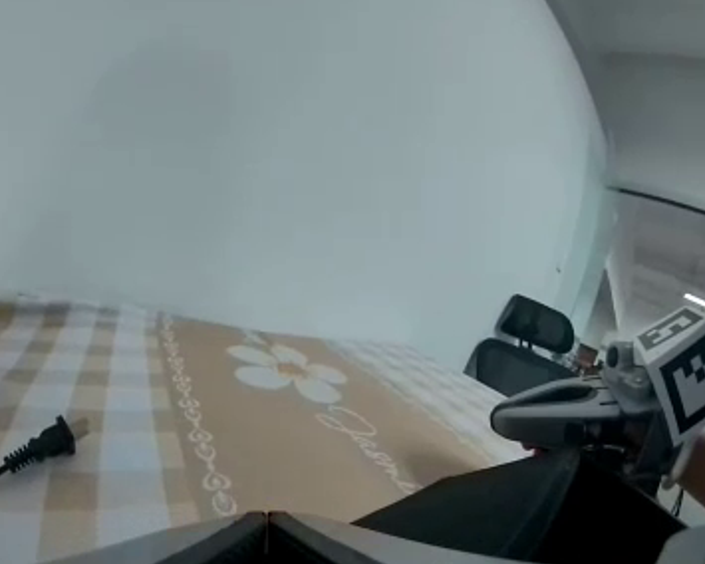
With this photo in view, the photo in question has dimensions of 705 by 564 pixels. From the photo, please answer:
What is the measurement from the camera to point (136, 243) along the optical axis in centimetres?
38.3

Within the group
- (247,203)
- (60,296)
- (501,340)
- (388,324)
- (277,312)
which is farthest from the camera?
(501,340)

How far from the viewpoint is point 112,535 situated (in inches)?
3.15

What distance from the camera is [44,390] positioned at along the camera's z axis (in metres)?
0.16

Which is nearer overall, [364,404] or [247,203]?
[364,404]

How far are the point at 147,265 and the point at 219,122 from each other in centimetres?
25.3

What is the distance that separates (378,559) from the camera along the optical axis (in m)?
0.06

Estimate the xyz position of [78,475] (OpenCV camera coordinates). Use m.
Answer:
(-0.158, 0.108, 0.102)

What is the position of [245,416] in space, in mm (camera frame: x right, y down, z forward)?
(-95, 122, 243)

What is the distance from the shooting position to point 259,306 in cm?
53.5

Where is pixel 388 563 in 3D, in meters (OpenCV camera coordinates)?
(0.014, 0.069, 0.057)

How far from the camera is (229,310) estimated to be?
49.8 cm

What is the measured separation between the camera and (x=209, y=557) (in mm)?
49

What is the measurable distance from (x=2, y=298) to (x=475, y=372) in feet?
4.32

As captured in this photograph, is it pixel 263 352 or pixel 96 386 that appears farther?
pixel 263 352

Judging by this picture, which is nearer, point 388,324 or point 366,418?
point 366,418

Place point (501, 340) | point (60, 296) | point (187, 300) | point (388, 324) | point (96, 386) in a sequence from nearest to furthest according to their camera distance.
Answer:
point (96, 386), point (60, 296), point (187, 300), point (388, 324), point (501, 340)

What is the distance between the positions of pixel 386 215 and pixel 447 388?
1.247 ft

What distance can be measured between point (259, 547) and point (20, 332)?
0.40 metres

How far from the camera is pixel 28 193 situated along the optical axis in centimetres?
27.1

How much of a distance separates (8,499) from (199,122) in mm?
513

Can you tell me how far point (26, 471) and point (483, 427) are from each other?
1.727 ft

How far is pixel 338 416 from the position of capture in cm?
30.6
